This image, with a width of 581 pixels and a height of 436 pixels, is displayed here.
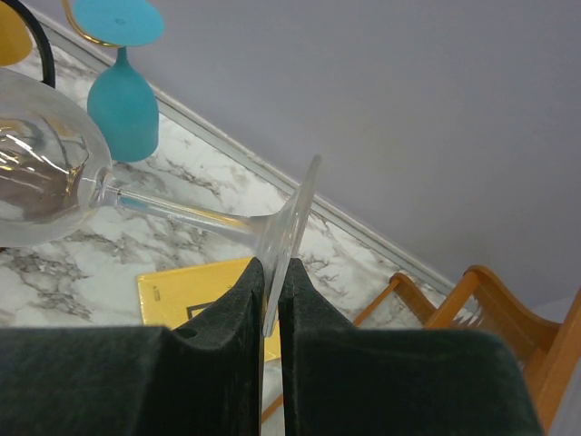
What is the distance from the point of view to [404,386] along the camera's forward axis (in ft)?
0.103

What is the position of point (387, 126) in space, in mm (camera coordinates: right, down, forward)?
(129, -126, 483)

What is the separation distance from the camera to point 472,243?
1.864 ft

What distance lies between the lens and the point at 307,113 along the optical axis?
52.9 cm

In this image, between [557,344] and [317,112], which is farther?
[317,112]

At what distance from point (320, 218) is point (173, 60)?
35.4 centimetres

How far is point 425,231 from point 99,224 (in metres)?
0.499

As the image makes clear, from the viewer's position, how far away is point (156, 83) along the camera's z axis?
2.054ft

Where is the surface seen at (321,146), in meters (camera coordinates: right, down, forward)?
(0.046, -0.115, 0.563)

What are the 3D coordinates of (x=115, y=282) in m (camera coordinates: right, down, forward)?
(-0.232, 0.083, 0.467)

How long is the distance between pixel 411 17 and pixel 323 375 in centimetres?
42.8

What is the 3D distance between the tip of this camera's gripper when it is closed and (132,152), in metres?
0.353

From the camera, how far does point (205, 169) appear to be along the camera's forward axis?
590 mm

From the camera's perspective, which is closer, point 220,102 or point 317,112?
point 317,112

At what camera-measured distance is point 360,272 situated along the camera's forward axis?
0.601 m

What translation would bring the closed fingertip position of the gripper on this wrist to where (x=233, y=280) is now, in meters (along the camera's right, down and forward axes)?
(-0.076, 0.067, 0.358)

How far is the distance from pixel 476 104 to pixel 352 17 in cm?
17.2

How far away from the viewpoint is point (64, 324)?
428 millimetres

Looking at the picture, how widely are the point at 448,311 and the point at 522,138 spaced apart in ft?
0.724

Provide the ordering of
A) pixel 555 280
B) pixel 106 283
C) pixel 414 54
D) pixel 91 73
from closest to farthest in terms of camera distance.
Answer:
pixel 414 54, pixel 106 283, pixel 555 280, pixel 91 73

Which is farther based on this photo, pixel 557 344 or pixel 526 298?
pixel 526 298

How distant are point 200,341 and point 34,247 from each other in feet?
1.632

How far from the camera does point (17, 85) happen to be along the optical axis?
0.416ft

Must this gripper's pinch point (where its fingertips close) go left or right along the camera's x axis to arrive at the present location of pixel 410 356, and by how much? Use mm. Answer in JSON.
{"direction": "right", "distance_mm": 18}

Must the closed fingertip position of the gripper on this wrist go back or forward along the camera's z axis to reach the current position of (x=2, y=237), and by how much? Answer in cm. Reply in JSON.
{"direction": "back", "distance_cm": 2.0}

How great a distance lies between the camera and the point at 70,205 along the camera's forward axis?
129mm

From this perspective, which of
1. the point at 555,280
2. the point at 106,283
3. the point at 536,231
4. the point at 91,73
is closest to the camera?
the point at 106,283
